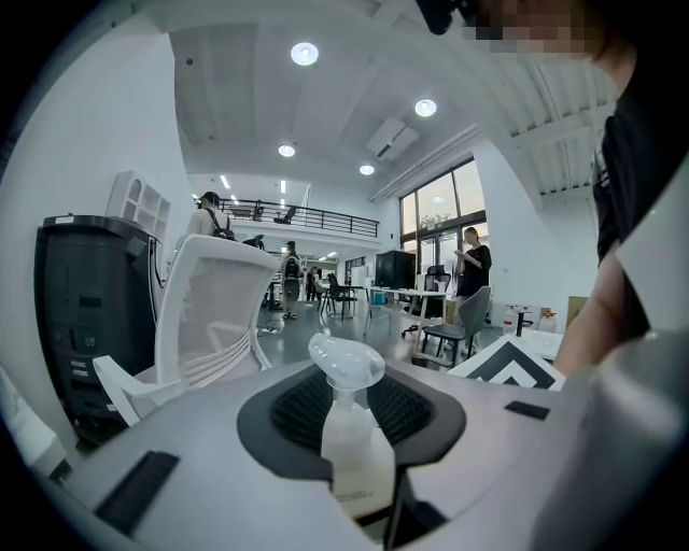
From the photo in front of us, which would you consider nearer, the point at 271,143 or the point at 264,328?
the point at 264,328

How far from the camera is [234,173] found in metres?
4.499

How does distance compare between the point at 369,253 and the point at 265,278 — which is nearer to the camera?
the point at 265,278

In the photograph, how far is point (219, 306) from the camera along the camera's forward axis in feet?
1.173

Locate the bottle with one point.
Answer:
(349,431)

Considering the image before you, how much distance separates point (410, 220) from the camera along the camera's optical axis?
569.5 centimetres

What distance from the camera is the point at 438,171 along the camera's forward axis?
4.182 meters

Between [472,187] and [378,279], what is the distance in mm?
4088

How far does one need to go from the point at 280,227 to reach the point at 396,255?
4.537 m

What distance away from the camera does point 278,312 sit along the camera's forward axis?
3575mm

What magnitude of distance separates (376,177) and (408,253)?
5219 mm

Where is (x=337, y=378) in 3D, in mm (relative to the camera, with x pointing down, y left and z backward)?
(55, 5, -81)

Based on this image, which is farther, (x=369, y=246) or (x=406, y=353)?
(x=369, y=246)

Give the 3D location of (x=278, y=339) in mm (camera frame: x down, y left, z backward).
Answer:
(835, 937, -2052)

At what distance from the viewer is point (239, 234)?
15.758 ft

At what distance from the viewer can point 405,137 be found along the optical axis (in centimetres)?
368.2

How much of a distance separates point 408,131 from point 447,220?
2.795m

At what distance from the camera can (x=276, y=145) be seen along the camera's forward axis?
421.6 centimetres
